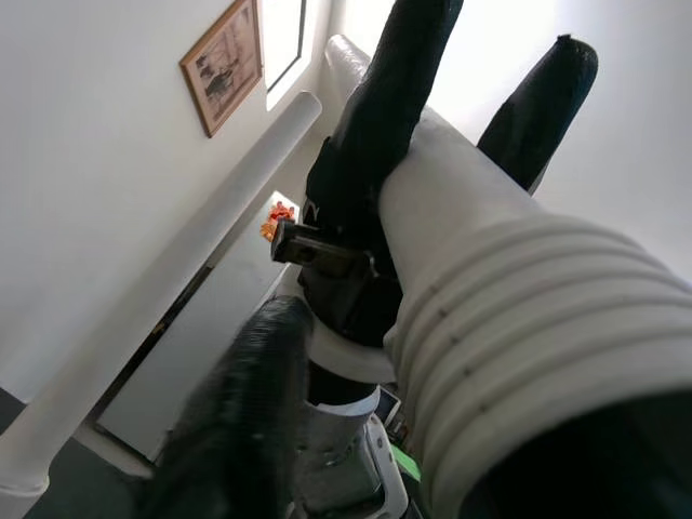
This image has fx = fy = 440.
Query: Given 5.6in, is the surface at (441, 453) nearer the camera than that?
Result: yes
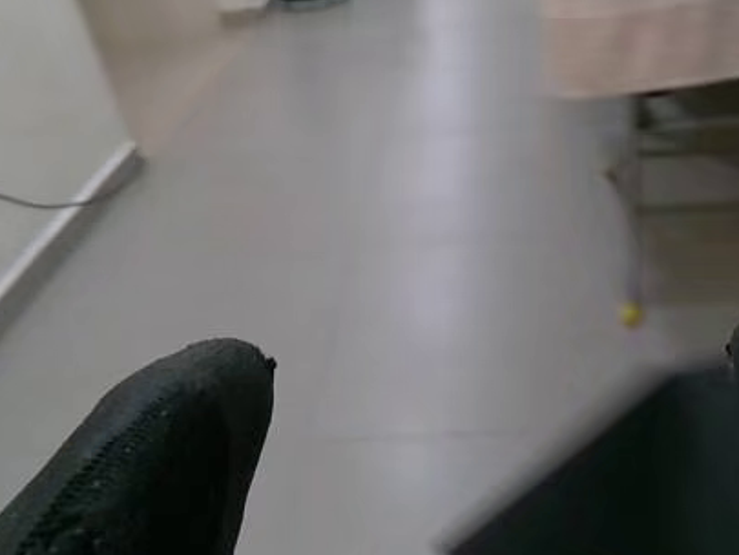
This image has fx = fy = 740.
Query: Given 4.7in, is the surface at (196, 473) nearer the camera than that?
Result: yes
